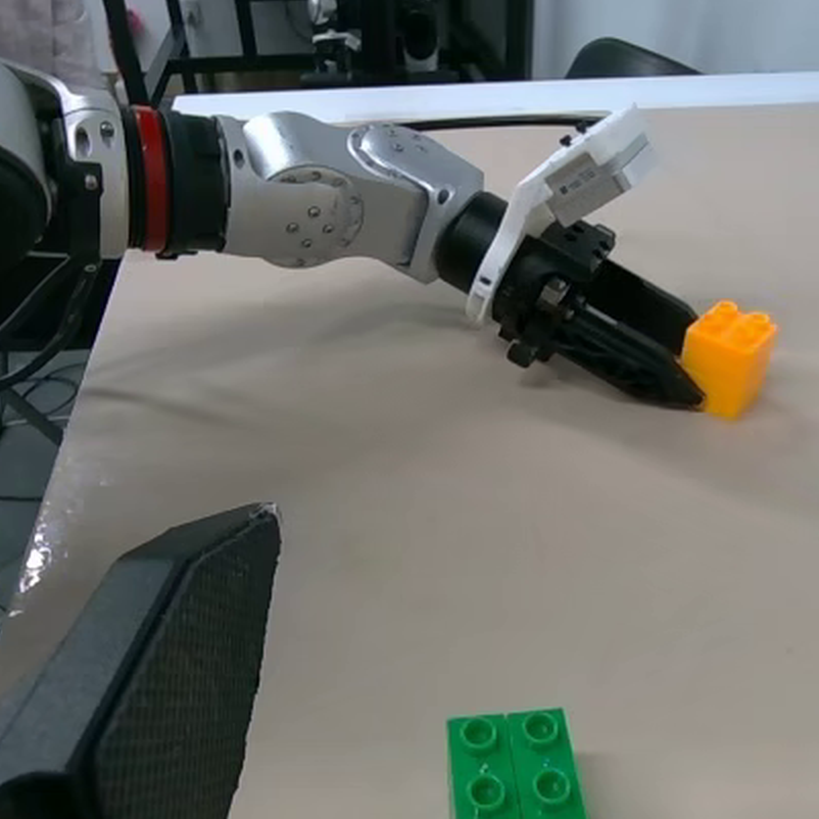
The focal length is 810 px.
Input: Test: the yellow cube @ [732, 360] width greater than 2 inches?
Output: no
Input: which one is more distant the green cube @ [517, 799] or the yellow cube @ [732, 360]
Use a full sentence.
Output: Of the green cube @ [517, 799] and the yellow cube @ [732, 360], the one with the larger depth is the yellow cube.
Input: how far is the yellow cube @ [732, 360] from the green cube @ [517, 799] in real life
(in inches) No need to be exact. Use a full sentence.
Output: The direct distance between the green cube @ [517, 799] and the yellow cube @ [732, 360] works out to 9 inches.
